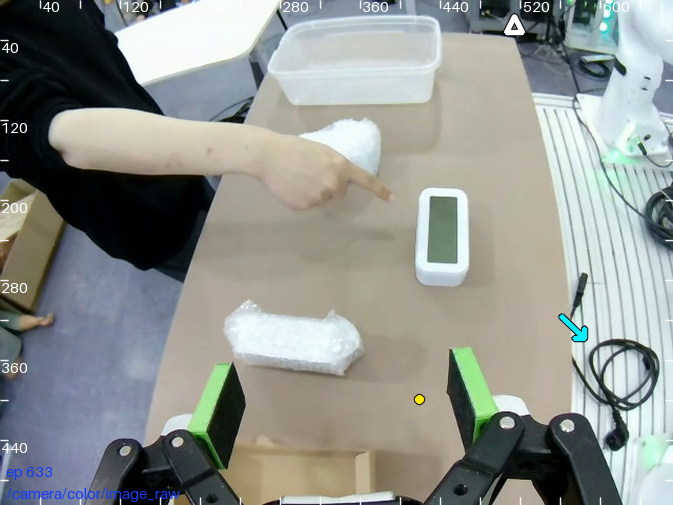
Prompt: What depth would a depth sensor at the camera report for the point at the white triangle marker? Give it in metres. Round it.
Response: 1.99

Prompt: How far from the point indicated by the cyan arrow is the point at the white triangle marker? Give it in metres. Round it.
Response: 2.31

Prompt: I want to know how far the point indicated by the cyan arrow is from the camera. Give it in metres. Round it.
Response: 0.56

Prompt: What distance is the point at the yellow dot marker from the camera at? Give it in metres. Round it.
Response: 0.46

